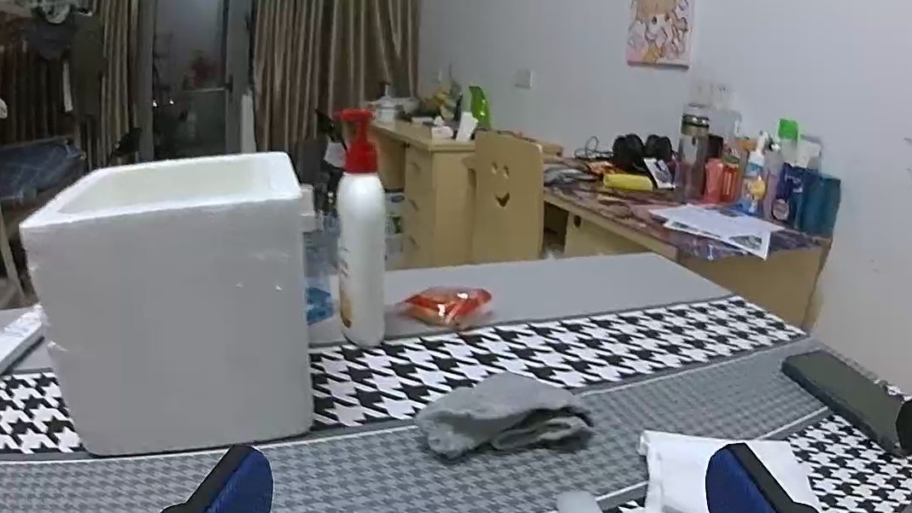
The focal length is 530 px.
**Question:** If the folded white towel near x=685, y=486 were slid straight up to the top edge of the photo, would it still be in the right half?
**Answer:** yes

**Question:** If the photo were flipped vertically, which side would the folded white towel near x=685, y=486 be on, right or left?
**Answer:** right

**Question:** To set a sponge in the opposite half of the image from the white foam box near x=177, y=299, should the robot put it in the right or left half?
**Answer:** right

